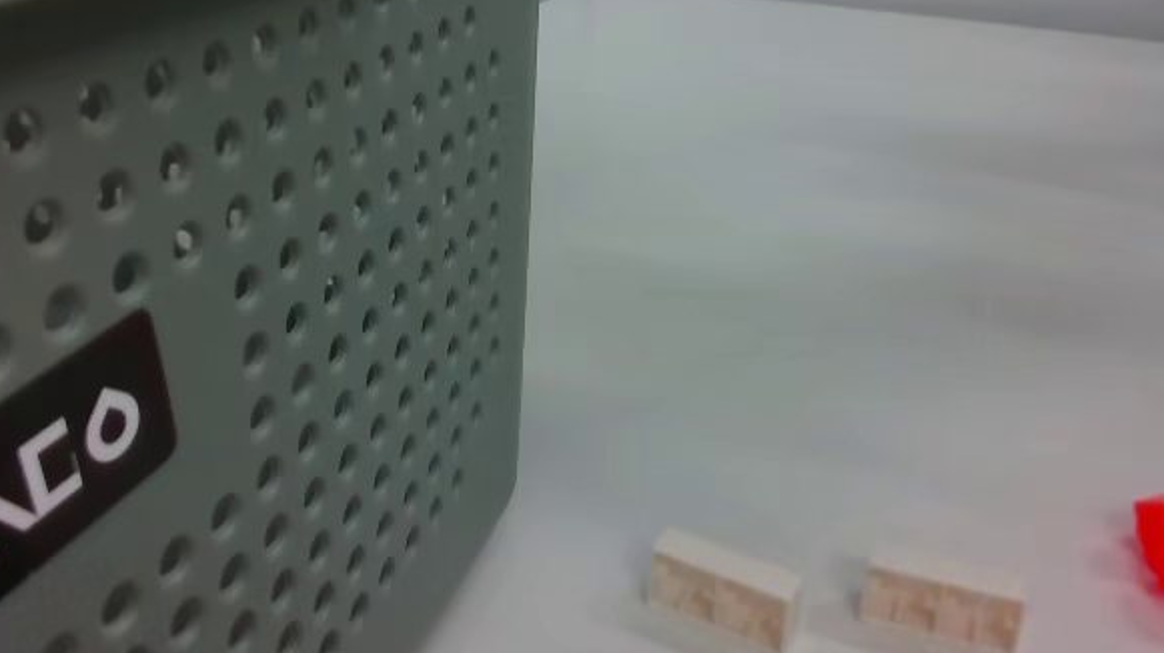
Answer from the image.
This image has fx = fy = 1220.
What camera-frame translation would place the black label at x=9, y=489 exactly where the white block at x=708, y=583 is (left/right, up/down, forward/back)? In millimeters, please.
right by 95 mm, down by 43 mm and forward by 130 mm
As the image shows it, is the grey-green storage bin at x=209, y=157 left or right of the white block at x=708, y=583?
left
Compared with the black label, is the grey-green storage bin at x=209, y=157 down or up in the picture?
up
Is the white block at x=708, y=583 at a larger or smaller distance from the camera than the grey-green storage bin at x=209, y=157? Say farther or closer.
farther
